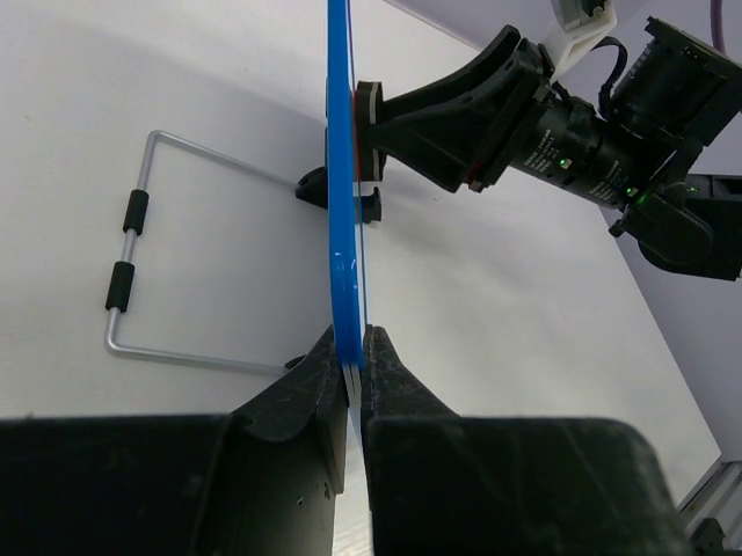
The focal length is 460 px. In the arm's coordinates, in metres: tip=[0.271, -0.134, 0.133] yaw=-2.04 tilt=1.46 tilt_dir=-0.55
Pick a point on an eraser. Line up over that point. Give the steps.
Eraser: pixel (366, 104)
Where the gripper would land: (214, 420)
Gap right in the image: about 0.042 m
Gap up in the image: about 0.206 m
Image right, in the arm's axes = (cos(yaw), sin(yaw)) = (cos(-2.04), sin(-2.04)) = (-0.452, -0.892)
Image up, in the arm's axes = (-sin(yaw), cos(yaw)) = (0.892, -0.452)
Move = gap right * image right + gap up * image up = 0.042 * (-0.452, -0.892) + 0.206 * (0.892, -0.452) = (0.165, -0.131) m
Target = tip + move = (0.271, -0.134) + (0.165, -0.131) = (0.436, -0.265) m
Distance to move = sqrt(0.165^2 + (-0.131)^2) = 0.211 m
Lined up before moving (within 0.02 m)? 0.211 >= 0.02, so no
